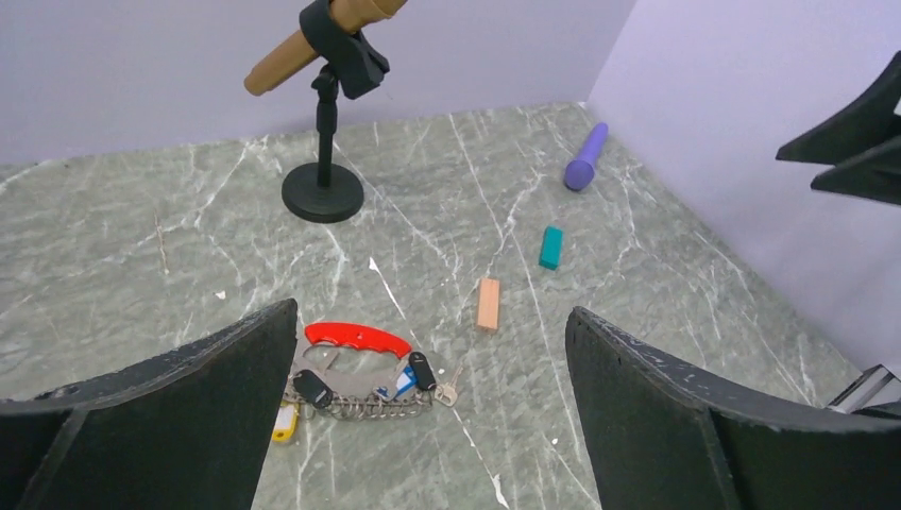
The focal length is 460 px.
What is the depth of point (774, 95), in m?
0.71
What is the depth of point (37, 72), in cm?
50.5
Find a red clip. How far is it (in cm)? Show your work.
Pixel: (358, 337)
Endpoints: (305, 329), (411, 346)
Apparent span = √((411 - 305)² + (346 - 329)²) = 107 px
Physical span ≈ 11.8 cm
Depth = focal length × physical span / apparent span = 460 × 11.8 / 107 = 50.7 cm
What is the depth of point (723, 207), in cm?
82.5
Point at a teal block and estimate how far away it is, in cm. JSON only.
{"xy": [548, 260], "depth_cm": 65.1}
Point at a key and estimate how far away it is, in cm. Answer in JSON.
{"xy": [445, 392], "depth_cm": 49.8}
